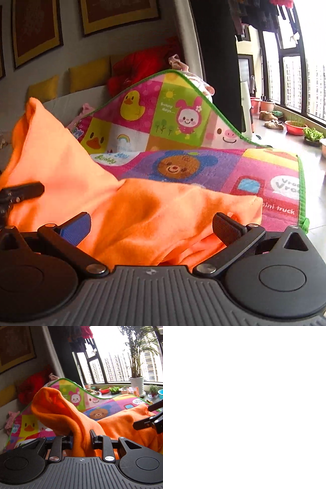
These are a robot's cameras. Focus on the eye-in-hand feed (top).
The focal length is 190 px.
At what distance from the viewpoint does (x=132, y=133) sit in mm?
698

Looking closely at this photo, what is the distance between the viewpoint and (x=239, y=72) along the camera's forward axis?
1091mm

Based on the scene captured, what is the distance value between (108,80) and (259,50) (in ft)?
11.194

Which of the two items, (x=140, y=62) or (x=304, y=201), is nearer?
(x=304, y=201)

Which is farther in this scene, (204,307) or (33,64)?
(33,64)

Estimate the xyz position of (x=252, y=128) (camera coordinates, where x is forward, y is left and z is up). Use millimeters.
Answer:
(1552, -821, 320)

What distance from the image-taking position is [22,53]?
4.287ft

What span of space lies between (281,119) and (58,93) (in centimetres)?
315.1

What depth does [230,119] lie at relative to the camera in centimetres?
121.6

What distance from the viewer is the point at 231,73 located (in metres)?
1.073

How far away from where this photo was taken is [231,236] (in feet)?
0.313

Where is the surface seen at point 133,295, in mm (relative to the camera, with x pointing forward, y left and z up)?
(42, 8, -36)

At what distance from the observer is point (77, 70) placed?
1.342 metres

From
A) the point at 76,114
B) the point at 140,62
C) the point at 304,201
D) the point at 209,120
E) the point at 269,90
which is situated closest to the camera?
the point at 304,201

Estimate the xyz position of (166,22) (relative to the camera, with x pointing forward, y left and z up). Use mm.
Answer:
(1196, -52, 1131)

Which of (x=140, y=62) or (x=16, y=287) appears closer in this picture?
(x=16, y=287)

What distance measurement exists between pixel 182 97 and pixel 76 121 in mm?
766

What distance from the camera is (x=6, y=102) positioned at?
153.8 cm

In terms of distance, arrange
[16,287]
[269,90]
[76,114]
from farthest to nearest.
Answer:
1. [269,90]
2. [76,114]
3. [16,287]

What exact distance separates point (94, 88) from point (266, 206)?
1409mm

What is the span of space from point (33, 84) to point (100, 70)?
2.690ft

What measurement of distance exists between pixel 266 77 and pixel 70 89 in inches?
139.96

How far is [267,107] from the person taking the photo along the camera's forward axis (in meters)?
2.887
